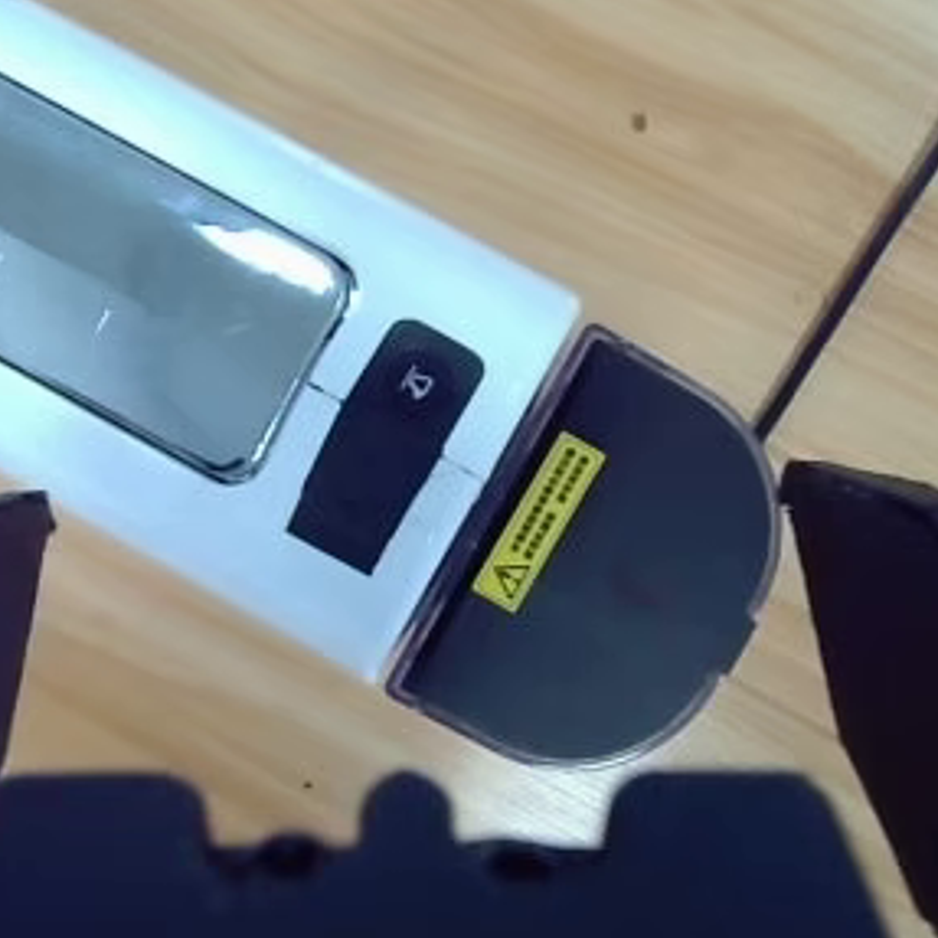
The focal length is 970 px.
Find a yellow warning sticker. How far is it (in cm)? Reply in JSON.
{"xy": [547, 508], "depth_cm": 23.7}
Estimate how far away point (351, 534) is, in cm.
18.8
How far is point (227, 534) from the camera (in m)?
0.197
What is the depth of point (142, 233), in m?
0.190
